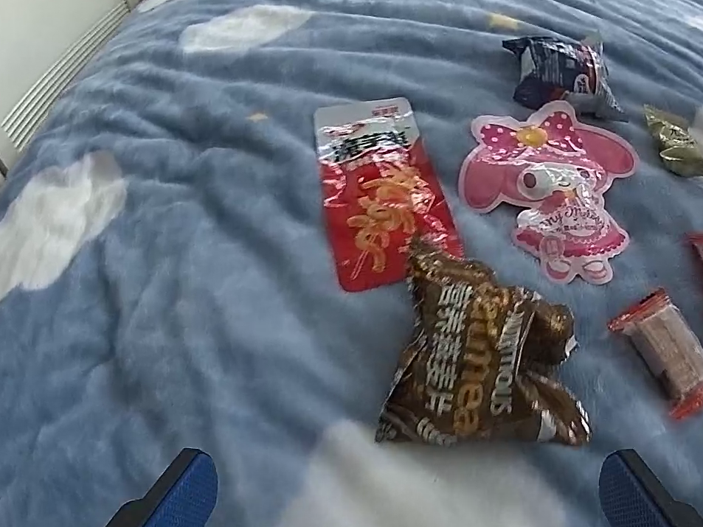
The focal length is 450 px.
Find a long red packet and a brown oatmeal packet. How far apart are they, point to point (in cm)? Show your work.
Long red packet: pixel (384, 202), depth ≈ 23.0 cm
Brown oatmeal packet: pixel (480, 368), depth ≈ 16.7 cm
Difference in the image plane ≈ 8.9 cm
Depth difference = 23.0 - 16.7 = 6.3 cm
Distance = sqrt(difference in the image plane^2 + depth difference^2) = sqrt(8.9^2 + 6.3^2) = 10.9 cm
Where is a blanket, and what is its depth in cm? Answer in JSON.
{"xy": [181, 283], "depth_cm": 22.2}
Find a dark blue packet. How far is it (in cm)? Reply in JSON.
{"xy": [565, 73], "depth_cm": 24.4}
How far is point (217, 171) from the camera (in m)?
0.260
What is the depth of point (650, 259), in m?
0.209
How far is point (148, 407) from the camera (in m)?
0.195
